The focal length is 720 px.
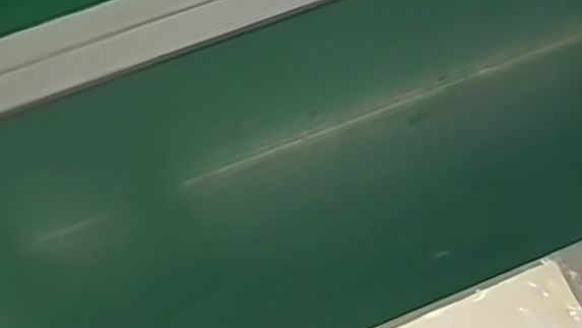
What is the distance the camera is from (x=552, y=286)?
48.0cm

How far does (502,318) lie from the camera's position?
0.473m

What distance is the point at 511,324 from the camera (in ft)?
1.543

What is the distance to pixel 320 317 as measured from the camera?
0.848 m

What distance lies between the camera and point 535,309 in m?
0.472

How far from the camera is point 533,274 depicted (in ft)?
1.597
